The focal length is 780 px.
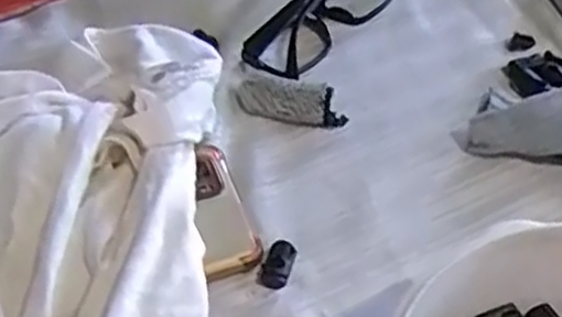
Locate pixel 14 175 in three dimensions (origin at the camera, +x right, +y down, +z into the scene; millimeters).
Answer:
(-140, 9, 408)

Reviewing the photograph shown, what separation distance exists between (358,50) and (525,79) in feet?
0.349

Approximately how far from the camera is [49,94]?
17.25 inches

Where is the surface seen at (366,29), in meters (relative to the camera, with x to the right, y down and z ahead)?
(0.057, -0.087, 0.527)

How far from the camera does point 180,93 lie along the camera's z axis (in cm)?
41.1

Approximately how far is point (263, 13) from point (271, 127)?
79mm

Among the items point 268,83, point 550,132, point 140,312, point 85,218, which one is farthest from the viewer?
point 268,83

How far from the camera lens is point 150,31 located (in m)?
0.487

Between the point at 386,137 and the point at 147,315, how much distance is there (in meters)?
0.188

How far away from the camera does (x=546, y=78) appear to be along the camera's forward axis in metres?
0.468

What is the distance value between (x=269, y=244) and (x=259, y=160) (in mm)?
64

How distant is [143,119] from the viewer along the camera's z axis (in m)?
0.402

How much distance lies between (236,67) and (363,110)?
8.6cm

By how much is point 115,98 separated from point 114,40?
6.2 cm

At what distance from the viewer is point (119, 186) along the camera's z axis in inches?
15.64

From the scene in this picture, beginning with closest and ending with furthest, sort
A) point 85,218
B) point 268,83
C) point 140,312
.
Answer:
point 140,312
point 85,218
point 268,83

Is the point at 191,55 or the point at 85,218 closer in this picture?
the point at 85,218

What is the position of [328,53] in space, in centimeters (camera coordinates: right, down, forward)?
(3.1, -6.9, 51.2)

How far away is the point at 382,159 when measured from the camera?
453mm

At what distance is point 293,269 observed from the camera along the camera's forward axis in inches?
15.80

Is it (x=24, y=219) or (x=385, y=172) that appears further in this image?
(x=385, y=172)

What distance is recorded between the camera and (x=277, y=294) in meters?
0.394

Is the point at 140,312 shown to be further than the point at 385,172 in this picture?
No
